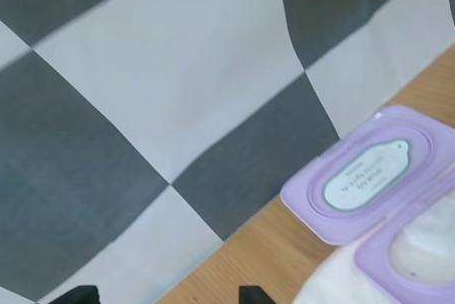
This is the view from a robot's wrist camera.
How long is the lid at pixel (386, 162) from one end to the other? I'd say 0.109 m.
